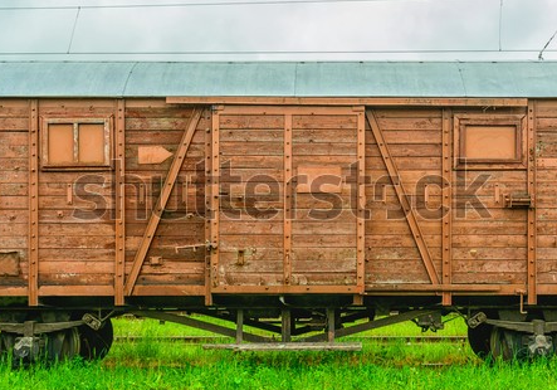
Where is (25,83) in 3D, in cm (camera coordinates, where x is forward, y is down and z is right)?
(841, -147, -334)

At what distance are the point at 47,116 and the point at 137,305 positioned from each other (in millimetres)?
2762

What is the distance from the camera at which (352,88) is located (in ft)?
27.3

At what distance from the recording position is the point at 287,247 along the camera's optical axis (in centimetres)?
813

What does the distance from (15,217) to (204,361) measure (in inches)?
134

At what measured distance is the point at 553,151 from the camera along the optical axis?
8.29 meters

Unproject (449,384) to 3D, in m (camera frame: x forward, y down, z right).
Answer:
(7.52, 2.25, 2.04)

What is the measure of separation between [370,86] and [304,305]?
305 cm

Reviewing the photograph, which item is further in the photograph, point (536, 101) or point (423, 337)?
point (423, 337)

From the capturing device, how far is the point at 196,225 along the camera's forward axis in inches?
325

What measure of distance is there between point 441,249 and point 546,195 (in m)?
1.54

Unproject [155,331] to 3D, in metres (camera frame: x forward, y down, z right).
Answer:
(12.28, 2.64, -2.39)

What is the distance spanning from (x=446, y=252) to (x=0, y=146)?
19.6 ft

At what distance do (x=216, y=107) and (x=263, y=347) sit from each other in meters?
3.14

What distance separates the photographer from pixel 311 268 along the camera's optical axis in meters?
8.16

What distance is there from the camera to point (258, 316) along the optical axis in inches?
343

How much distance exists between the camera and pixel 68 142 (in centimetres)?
832

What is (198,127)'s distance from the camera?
27.2 ft

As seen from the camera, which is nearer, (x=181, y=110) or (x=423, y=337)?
(x=181, y=110)

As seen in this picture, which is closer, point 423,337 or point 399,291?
point 399,291

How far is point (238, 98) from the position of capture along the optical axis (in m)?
8.22
